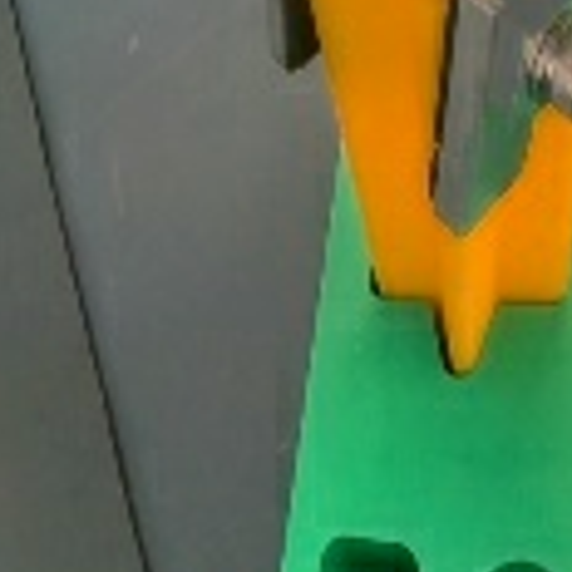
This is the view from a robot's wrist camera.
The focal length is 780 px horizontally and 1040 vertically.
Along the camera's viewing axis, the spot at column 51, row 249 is 32.5 cm out.
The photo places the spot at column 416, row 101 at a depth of 13.6 cm.
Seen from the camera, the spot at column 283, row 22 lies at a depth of 14.1 cm.
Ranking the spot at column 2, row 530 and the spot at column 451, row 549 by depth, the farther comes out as the spot at column 2, row 530.
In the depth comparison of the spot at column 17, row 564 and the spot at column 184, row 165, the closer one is the spot at column 17, row 564.
